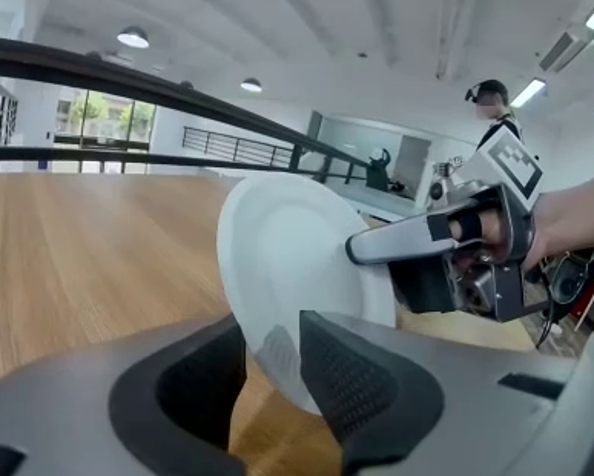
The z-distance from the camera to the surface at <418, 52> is 373.2 centimetres.
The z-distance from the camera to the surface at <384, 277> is 20.1 centimetres.
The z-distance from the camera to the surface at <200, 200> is 45.5 centimetres.
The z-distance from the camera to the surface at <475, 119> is 423.7 centimetres.
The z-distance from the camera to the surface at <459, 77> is 397.0 centimetres.
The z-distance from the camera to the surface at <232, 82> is 618.3 centimetres.
